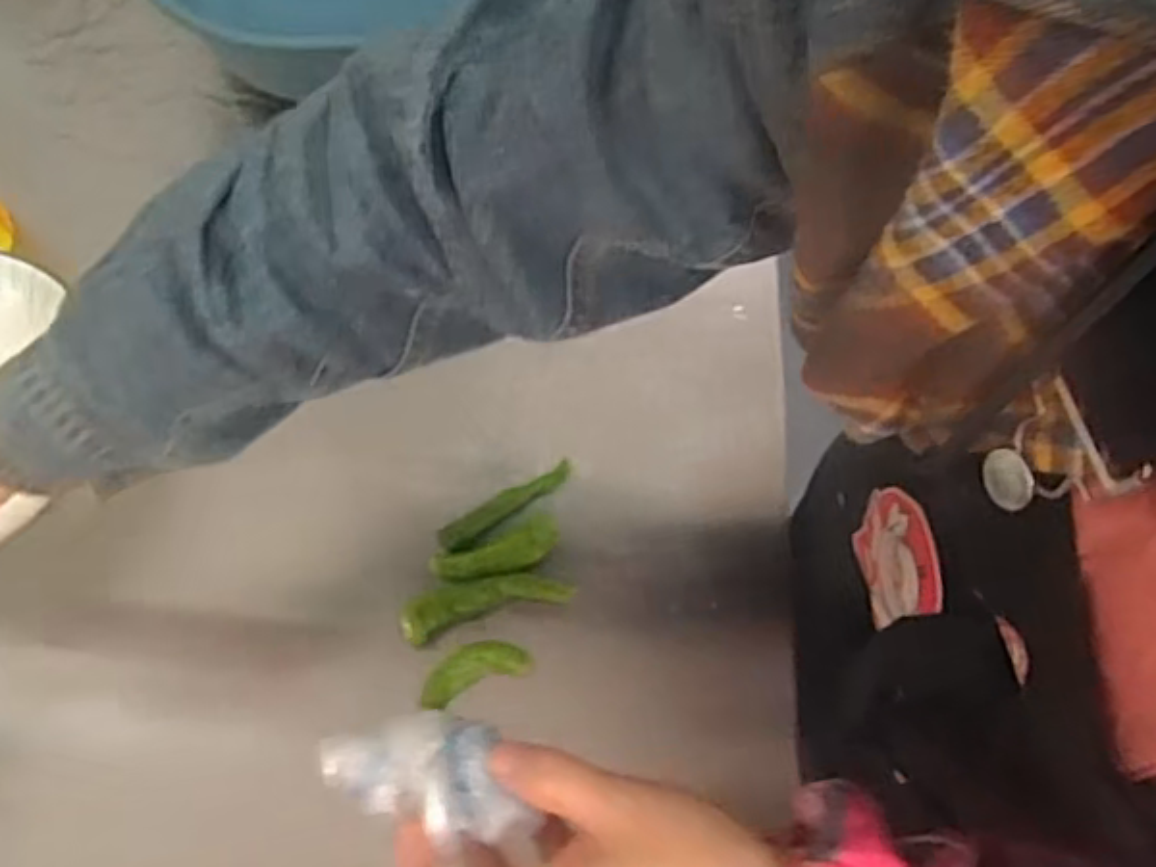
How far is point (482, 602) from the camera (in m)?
0.60
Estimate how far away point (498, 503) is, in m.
0.64
